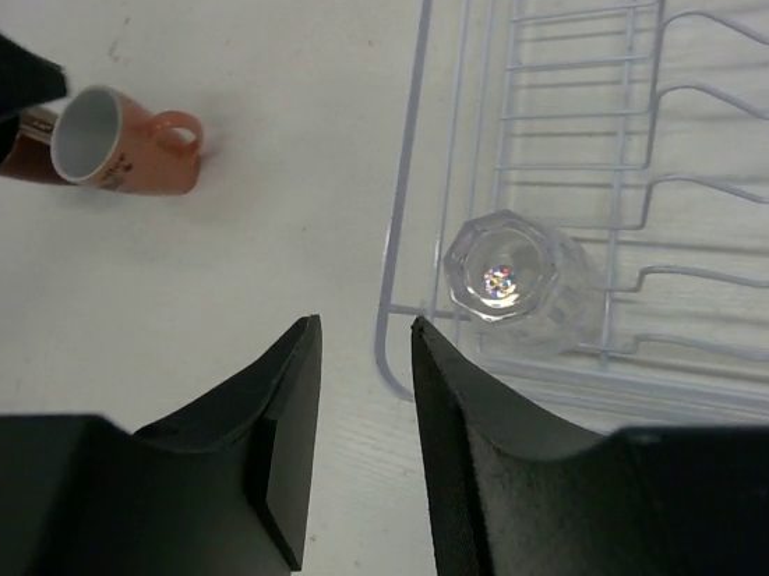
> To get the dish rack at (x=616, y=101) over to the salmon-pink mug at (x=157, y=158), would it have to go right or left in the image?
Left
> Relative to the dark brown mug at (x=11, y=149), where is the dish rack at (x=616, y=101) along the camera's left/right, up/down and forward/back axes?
16.5 inches to the right, then 0.1 inches up, then 5.1 inches back
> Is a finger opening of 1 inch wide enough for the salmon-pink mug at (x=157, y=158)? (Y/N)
N
